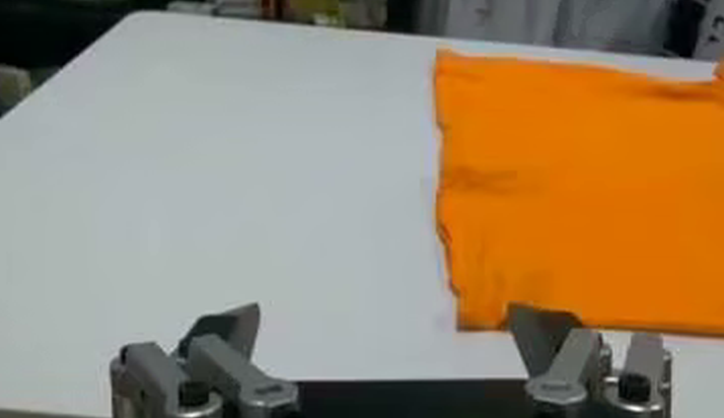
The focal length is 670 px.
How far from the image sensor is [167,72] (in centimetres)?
63.6

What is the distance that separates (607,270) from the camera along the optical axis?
40.8 centimetres

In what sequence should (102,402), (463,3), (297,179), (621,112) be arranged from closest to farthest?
(102,402) → (297,179) → (621,112) → (463,3)

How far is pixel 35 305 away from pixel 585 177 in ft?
1.26

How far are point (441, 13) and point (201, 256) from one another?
5.145ft

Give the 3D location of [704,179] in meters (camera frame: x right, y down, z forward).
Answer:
(0.270, -0.024, 0.524)

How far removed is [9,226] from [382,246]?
227 mm

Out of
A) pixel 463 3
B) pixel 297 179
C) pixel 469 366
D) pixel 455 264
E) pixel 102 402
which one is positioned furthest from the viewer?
pixel 463 3

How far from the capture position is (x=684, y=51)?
1.98 meters

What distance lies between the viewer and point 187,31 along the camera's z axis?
2.441 ft

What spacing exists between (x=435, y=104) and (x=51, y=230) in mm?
350

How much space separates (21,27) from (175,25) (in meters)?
1.60

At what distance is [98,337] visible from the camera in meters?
0.33

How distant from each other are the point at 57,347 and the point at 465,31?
1620 mm

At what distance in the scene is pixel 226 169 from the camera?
1.587ft

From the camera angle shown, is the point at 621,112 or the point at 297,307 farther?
the point at 621,112

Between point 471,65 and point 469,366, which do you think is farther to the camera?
point 471,65

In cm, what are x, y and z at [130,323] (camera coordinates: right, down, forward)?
(-11.7, 5.7, 34.0)

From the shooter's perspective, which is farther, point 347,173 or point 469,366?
point 347,173

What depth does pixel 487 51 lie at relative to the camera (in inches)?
30.52

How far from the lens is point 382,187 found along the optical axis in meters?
0.48

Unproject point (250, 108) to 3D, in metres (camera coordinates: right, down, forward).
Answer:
(-0.097, -0.088, 0.576)

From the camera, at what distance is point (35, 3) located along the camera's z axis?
1.86 m
